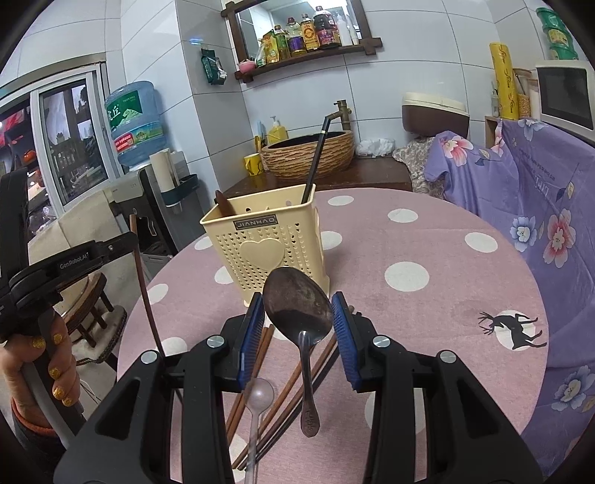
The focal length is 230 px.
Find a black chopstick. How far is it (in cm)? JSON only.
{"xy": [316, 160], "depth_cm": 28.1}
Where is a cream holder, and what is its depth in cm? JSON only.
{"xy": [264, 242], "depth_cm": 26.7}
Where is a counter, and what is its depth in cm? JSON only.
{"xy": [428, 231], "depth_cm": 40.1}
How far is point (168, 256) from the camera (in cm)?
92.6
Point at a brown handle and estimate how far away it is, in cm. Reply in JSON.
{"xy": [224, 203], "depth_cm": 30.7}
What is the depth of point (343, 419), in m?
0.170
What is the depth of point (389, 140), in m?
0.973
